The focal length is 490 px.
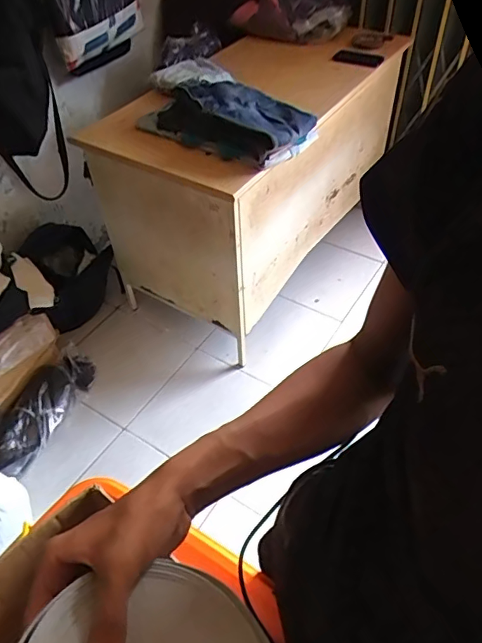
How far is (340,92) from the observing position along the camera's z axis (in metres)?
1.686

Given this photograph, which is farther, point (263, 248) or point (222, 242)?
point (263, 248)

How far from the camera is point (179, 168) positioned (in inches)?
51.05

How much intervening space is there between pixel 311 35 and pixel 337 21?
10.0cm

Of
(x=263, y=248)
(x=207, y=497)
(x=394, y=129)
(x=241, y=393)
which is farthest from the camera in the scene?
(x=394, y=129)

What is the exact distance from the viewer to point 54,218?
1815mm

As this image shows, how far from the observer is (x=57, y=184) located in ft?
5.665

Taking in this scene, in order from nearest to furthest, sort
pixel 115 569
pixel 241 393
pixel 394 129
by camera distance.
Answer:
pixel 115 569
pixel 241 393
pixel 394 129

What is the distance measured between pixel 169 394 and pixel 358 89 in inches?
46.83

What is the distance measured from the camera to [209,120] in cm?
133.8

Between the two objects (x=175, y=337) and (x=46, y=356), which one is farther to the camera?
(x=175, y=337)

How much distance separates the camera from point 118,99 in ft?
6.151

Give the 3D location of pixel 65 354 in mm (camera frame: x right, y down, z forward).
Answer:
(-618, 115, 1736)

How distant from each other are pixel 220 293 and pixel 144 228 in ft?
1.019

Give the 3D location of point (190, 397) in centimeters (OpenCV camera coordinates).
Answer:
(-17.2, 26.0, 167.7)

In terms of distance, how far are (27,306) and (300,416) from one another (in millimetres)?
1297

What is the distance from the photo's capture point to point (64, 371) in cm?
167.4

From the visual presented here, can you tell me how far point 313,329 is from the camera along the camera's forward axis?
1856 mm

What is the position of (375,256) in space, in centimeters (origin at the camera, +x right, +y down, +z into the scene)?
(57.5, -27.9, 211.1)

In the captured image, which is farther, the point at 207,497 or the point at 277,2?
the point at 277,2

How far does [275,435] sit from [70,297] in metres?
1.410

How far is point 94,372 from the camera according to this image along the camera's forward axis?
171.4 centimetres

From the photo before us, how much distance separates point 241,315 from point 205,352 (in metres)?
0.335
